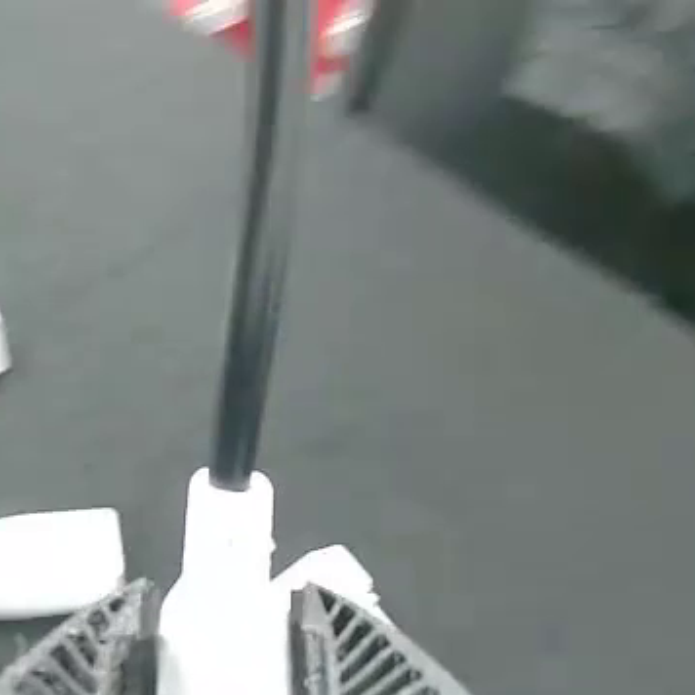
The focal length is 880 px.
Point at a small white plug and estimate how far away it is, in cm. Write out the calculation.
Pixel: (24, 565)
Edges: (26, 514), (34, 615)
Span in pixels = sqrt((34 - 26)^2 + (615 - 514)^2) = 101 px
Actual span: about 3.6 cm
Distance = focal length * actual span / span in pixels = 880 * 3.6 / 101 = 31.4 cm
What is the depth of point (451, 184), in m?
0.47
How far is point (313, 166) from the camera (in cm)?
46.1
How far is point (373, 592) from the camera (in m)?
0.33
